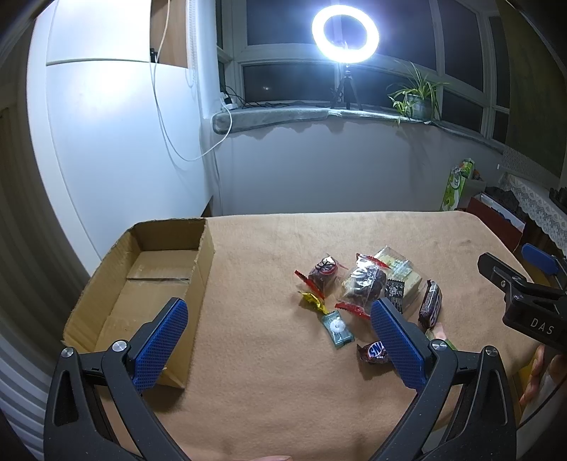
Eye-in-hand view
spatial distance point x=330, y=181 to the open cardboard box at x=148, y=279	73 cm.
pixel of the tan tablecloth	x=269, y=383
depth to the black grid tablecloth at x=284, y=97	Not in view.
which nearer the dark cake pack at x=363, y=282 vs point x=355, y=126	The dark cake pack at x=363, y=282.
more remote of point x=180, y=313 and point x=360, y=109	Point x=360, y=109.
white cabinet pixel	x=117, y=148
